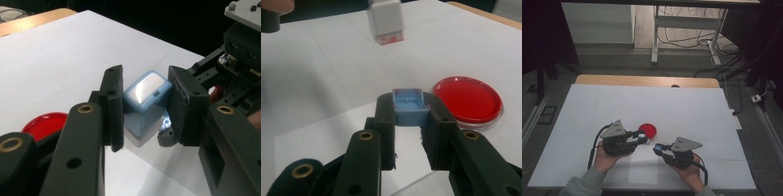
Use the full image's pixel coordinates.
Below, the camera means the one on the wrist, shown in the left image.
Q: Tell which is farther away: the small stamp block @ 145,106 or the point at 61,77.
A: The point at 61,77, I'd say.
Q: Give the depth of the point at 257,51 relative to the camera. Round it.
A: 14 cm from the camera.
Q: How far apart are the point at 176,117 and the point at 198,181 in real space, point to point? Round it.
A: Looks like 17 cm.
